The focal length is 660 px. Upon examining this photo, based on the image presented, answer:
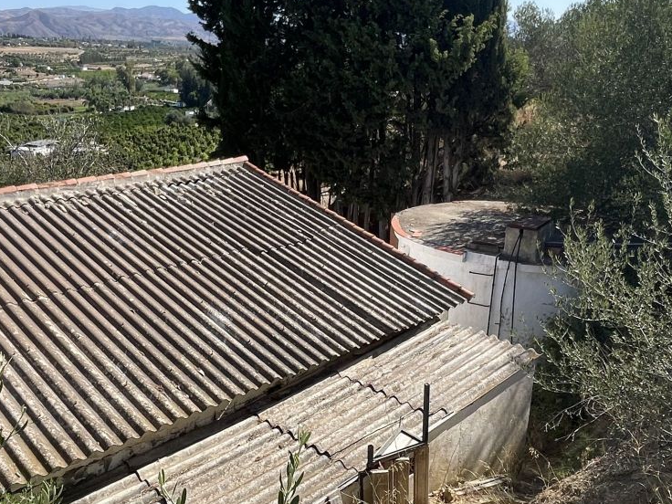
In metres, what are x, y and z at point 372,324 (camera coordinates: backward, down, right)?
(-9.06, 1.00, 0.47)

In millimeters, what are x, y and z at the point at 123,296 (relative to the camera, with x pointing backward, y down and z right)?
(-8320, 566, -2703)

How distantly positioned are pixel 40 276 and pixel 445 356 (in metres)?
5.46

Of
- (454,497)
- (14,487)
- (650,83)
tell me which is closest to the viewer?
(14,487)

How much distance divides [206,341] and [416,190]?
13731mm

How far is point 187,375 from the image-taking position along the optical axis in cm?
731

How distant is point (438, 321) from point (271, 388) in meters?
3.30

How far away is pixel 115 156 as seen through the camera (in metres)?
20.3

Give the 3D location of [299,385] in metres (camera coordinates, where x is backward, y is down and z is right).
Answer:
(-8.26, 1.68, -0.48)

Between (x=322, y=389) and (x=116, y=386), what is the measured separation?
8.24 ft

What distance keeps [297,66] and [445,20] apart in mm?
4201

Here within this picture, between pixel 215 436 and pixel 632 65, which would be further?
pixel 632 65

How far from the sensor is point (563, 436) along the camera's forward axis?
35.3 feet

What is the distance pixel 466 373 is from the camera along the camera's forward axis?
8.97 metres

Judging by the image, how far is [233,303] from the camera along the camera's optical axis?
28.6 feet

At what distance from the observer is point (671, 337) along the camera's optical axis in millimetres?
5333

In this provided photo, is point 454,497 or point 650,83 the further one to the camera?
point 650,83

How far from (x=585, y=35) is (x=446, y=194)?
6.78 meters

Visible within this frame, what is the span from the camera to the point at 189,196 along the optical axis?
11.2 m

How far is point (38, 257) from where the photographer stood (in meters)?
8.62

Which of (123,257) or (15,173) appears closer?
(123,257)

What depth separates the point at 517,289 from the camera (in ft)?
43.1

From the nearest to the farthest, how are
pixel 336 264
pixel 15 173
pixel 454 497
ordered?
1. pixel 454 497
2. pixel 336 264
3. pixel 15 173
